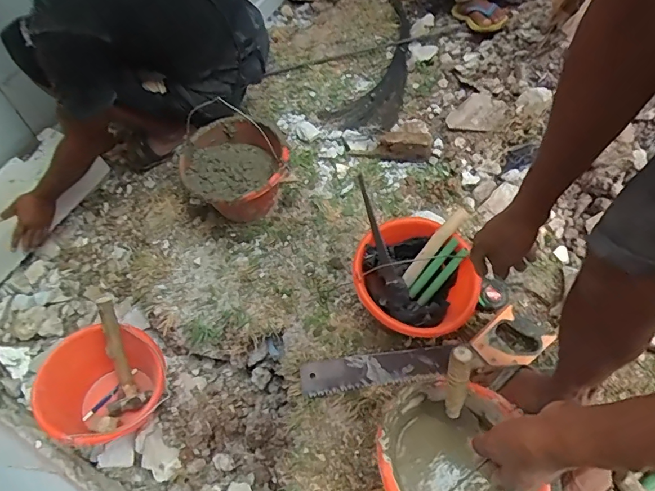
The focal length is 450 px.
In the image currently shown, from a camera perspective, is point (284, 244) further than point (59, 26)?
Yes

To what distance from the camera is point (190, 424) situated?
0.972 metres

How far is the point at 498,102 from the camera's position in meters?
1.180

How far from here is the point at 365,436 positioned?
33.73 inches

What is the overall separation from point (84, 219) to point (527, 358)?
3.931 ft

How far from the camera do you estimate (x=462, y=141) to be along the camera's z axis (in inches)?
46.65

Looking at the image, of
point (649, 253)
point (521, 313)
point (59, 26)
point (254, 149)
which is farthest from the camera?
point (254, 149)

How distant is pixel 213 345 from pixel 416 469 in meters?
0.503

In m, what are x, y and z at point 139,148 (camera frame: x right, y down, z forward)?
(-0.505, -0.262, 1.214)

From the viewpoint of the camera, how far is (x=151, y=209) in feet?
3.820

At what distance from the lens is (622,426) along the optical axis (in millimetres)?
363

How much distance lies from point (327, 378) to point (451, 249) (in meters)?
0.355

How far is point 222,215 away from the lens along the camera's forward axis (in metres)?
1.140

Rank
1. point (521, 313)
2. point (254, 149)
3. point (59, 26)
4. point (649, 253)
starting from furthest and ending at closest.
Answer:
1. point (254, 149)
2. point (521, 313)
3. point (59, 26)
4. point (649, 253)

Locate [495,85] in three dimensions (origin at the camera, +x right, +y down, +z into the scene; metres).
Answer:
(0.460, -0.438, 1.233)

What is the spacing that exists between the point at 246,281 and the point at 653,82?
81.6 centimetres

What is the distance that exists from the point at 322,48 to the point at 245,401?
3.685 ft

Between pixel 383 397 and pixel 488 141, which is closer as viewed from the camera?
pixel 383 397

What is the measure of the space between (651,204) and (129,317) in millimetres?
1035

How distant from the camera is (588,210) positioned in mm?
1052

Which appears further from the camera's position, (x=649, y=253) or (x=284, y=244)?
(x=284, y=244)

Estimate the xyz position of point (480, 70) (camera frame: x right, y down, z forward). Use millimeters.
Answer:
(445, -511, 1314)

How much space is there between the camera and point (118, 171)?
133.2cm
